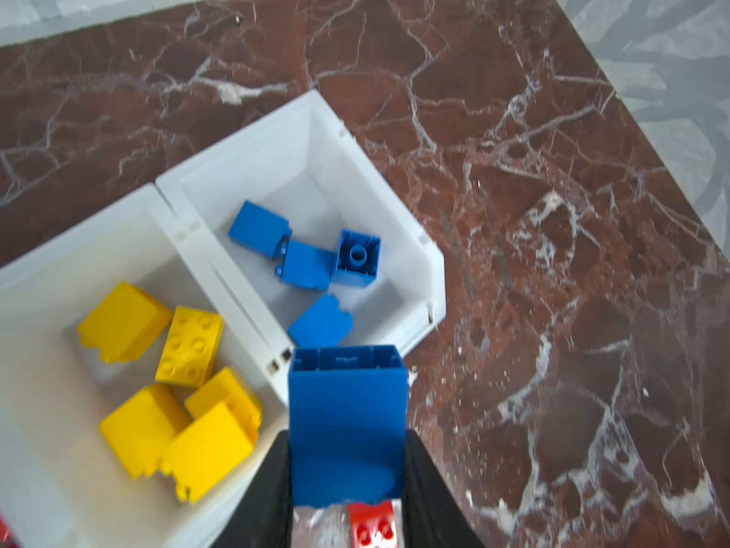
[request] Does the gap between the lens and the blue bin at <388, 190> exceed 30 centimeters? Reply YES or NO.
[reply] NO
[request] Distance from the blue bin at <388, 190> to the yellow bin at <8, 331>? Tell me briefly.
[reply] Just about 24.0 centimeters.
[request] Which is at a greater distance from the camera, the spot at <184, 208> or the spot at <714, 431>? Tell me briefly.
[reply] I'd go with the spot at <714, 431>.
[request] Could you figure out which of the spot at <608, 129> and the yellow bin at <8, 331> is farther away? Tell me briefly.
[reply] The spot at <608, 129>, by depth.
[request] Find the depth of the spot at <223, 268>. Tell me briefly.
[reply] Somewhere near 17.4 centimeters.
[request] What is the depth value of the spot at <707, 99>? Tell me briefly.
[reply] Roughly 39.7 centimeters from the viewpoint.
